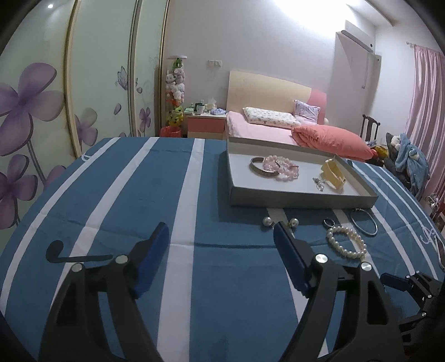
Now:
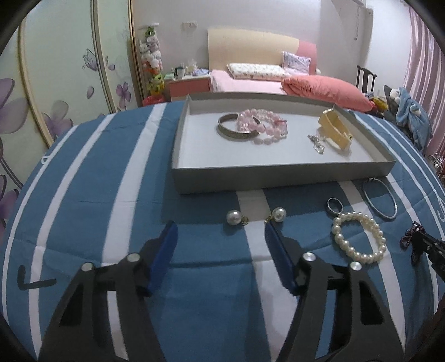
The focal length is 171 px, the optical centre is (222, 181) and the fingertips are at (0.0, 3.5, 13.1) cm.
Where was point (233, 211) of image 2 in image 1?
[267, 217]
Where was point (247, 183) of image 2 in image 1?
[274, 203]
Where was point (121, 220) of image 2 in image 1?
[186, 216]
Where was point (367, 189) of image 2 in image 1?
[353, 215]
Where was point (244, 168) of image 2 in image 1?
[275, 192]
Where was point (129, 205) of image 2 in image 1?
[191, 207]
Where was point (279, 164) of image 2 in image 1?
[296, 192]
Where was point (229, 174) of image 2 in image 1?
[266, 195]
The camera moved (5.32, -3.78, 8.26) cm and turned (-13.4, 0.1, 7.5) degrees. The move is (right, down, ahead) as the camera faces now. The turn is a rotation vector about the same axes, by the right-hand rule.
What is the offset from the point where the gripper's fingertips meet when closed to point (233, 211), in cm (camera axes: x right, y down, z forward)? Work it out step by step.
Same point in image 1: (267, 217)
Lens distortion: small
With the camera's turn undone = (267, 217) rotated by (13.4, -0.1, -7.5) degrees = (268, 171)
Shift in y = 171 − 211 = -40 px
Pixels from centre = 171 − 181 = -10 px
Depth = (focal length × move down − pixels from centre × move ahead) / shift = (171 × (-3.78) − (-10) × 8.26) / (-40) = (-646.38 − (-82.6)) / (-40) = -563.78 / (-40) = 14.1 cm
Right of the camera = (x − centre x) × depth / focal length = (233 − 222) × 14.1 / 171 = 0.9 cm
Down from the camera = (y − centre y) × depth / focal length = (211 − 181) × 14.1 / 171 = 2.5 cm
Offset = (right, down, depth) − fingertips = (0.9, 2.5, 14.1) − (0.0, 3.5, 13.1) = (0.9, -1.0, 1.0) cm
Between the fingers? maybe
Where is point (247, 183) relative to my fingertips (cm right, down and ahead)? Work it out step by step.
Same point in image 1: (274, 203)
Lens distortion: too large to triangulate
Depth ≈ 16.2 cm
Right of the camera = (x − centre x) × depth / focal length = (247 − 222) × 16.2 / 171 = 2.4 cm
Down from the camera = (y − centre y) × depth / focal length = (183 − 181) × 16.2 / 171 = 0.2 cm
Offset = (right, down, depth) − fingertips = (2.4, 0.2, 16.2) − (0.0, 3.5, 13.1) = (2.4, -3.3, 3.1) cm
Between the fingers? no
